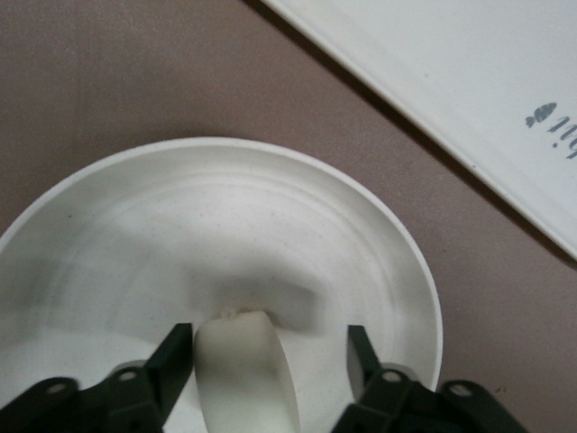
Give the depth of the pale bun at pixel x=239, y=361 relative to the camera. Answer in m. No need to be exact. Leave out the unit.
0.14
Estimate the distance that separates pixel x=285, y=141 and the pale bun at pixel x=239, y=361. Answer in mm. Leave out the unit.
94
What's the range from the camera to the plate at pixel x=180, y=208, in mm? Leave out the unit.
147
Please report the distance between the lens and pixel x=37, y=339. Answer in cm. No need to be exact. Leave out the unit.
15
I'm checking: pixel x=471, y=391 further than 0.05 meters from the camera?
Yes
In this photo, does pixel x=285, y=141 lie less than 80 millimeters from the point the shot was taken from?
No
